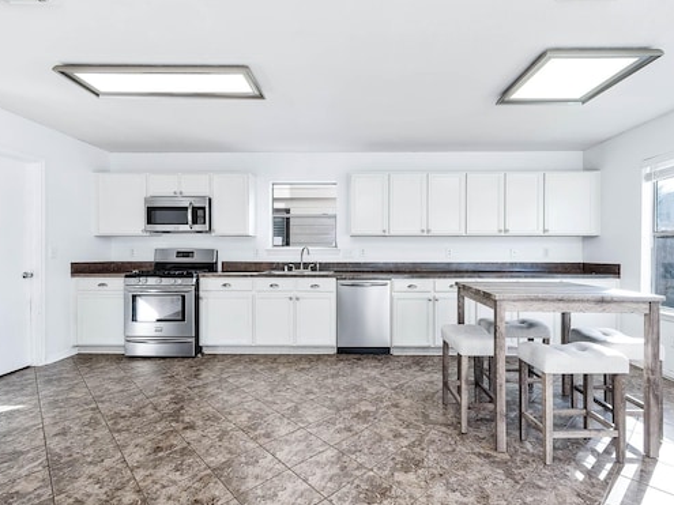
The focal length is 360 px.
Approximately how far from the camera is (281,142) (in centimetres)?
438

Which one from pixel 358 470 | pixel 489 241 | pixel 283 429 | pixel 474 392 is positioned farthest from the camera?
pixel 489 241

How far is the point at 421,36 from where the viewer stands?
86.0 inches

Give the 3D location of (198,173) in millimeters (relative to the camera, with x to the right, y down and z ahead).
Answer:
(-1709, -976, 4593)

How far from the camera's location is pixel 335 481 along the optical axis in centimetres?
184

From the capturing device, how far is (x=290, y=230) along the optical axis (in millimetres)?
4909

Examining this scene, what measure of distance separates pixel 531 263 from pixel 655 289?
4.18 ft

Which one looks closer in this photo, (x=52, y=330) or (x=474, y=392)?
(x=474, y=392)

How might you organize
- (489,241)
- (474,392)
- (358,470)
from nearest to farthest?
(358,470) → (474,392) → (489,241)

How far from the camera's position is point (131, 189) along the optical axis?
4623 millimetres

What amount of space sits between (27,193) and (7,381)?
72.9 inches

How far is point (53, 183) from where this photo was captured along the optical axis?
408 centimetres

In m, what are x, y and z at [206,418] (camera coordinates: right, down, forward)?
(-0.91, 1.17, 2.59)

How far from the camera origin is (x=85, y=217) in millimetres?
4509

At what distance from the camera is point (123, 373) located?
3.63 metres

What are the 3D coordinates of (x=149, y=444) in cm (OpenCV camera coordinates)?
(-114, 117, 225)

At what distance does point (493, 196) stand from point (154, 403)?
4.11 m

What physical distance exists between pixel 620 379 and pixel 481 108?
7.82 ft

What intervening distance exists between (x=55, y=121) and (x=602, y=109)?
5307 millimetres

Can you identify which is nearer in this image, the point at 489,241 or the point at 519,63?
the point at 519,63

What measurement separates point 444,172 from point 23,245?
187 inches

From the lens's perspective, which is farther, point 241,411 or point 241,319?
point 241,319

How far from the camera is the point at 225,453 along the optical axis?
83.7 inches
